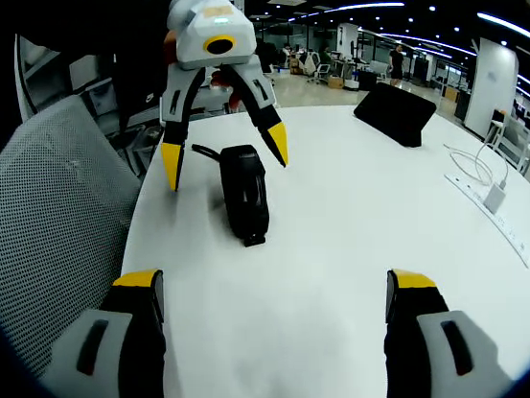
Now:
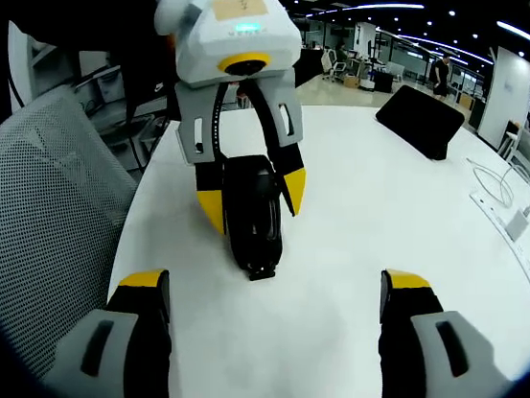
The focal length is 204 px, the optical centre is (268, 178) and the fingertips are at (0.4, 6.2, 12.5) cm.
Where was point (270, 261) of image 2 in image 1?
[260, 230]
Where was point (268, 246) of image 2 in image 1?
[258, 216]
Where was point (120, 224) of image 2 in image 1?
[127, 224]
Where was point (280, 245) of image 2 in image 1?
[267, 215]
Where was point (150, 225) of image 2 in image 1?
[155, 225]
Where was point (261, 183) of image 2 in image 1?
[248, 164]
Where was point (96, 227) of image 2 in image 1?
[104, 227]
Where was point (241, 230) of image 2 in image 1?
[234, 199]
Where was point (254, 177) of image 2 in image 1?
[243, 159]
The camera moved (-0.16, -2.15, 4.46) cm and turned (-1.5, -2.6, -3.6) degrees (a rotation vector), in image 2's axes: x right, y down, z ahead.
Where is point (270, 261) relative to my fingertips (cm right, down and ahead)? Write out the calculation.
Match in image 1: (260, 230)
Lens distortion: too large to triangulate
Estimated depth ≈ 16.3 cm
Right of the camera ≈ 0.1 cm
Down from the camera ≈ 7.1 cm
Offset = (right, down, depth) - fingertips = (0.1, 7.1, 16.3) - (0.4, 6.2, 12.5) = (-0.3, 0.9, 3.8) cm
Between the fingers? no
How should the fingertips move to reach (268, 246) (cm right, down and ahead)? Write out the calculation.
Match in image 1: (258, 216)
Lens distortion: small
Without the rotation = (258, 216) rotated by (1.5, 2.6, 3.6) degrees = (265, 210)
Disparity in y = 210 - 246 = -36 px
Pixels from centre = 210 - 178 = 32 px
Depth = (focal length · move down - pixels from centre · move ahead) / disparity = (204 · (-2.15) - 32 · 4.46) / (-36) = (-438.6 - 142.72) / (-36) = -581.32 / (-36) = 16.1 cm
Right of the camera ≈ 0.0 cm
Down from the camera ≈ 5.7 cm
Offset = (right, down, depth) - fingertips = (0.0, 5.7, 16.1) - (0.4, 6.2, 12.5) = (-0.4, -0.5, 3.6) cm
Between the fingers? no
